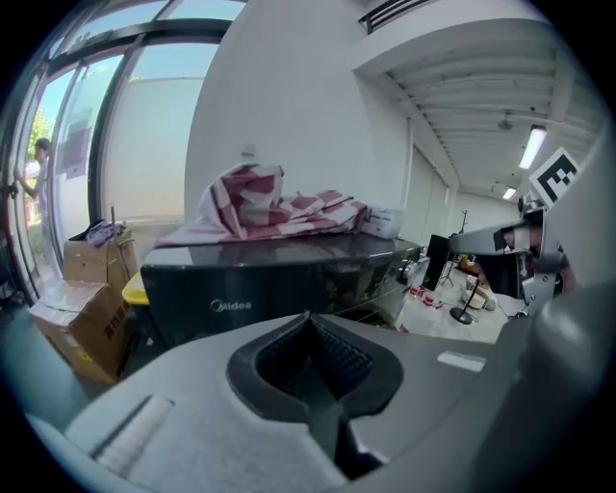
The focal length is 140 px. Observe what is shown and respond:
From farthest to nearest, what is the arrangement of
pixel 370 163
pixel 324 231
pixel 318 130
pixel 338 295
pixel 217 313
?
1. pixel 370 163
2. pixel 318 130
3. pixel 324 231
4. pixel 338 295
5. pixel 217 313

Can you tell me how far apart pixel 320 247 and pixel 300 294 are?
0.085 m

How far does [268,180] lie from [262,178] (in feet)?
0.043

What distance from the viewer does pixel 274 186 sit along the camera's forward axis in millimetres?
294

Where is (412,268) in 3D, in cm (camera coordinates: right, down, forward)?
(25.0, 5.5, 30.0)

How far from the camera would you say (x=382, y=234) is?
37.4cm

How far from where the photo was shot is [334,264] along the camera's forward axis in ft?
0.636

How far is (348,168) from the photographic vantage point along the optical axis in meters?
1.163

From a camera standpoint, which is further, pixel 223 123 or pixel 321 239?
pixel 223 123

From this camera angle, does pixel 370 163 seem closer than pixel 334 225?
No

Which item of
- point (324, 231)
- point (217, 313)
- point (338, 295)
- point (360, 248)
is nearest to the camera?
point (217, 313)

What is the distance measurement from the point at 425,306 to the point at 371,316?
3.027ft

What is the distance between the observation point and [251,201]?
0.901 ft

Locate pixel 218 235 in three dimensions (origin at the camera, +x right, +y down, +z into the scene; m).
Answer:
(-0.148, -0.017, 0.222)

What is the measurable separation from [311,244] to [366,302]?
0.495 feet

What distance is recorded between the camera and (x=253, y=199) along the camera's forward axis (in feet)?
0.901

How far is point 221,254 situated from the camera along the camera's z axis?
0.538ft

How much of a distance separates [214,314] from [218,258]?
67 millimetres

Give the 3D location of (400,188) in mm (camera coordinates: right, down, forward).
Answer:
(1231, -753, 1652)

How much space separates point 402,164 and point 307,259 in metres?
2.144

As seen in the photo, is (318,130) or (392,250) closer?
(392,250)

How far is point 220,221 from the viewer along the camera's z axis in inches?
8.87

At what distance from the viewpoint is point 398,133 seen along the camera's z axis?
4.510ft
